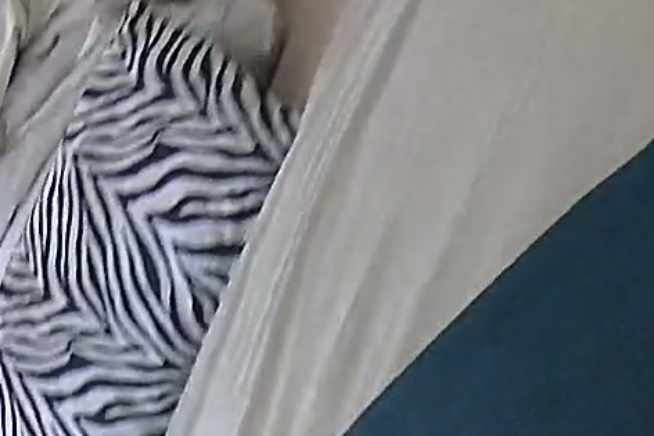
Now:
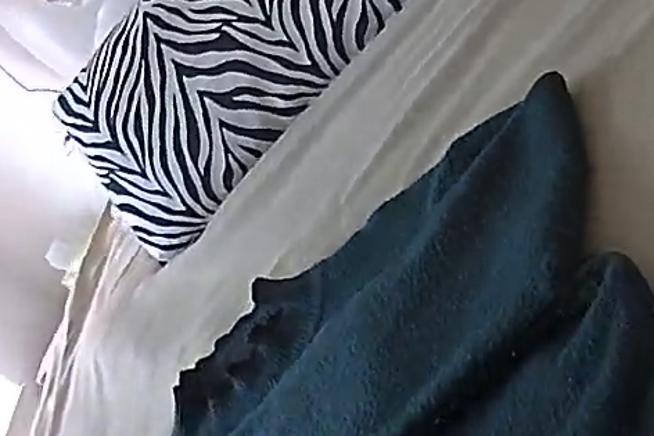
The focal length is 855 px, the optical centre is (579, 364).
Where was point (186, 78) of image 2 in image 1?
[56, 405]
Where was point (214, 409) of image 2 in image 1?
out of view
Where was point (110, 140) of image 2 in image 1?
out of view
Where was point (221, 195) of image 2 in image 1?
out of view
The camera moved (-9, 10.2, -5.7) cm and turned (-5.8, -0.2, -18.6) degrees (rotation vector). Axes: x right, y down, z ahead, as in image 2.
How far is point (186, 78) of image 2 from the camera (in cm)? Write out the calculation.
Match in image 1: (56, 405)
Lens distortion: too large to triangulate
Estimated depth ≈ 81.3 cm
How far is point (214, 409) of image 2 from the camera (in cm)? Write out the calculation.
Match in image 1: out of view, so can't triangulate
Estimated depth ≈ 49.3 cm
